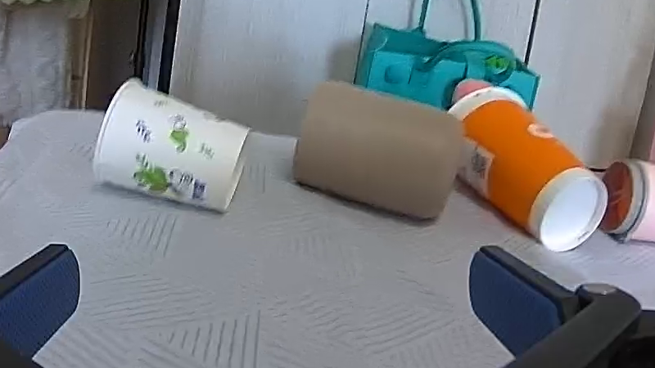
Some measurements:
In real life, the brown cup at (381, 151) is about 10.4 cm long.
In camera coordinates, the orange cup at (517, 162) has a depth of 40.3 cm.
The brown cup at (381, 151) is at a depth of 38.4 cm.
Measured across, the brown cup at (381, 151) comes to 7.2 cm.
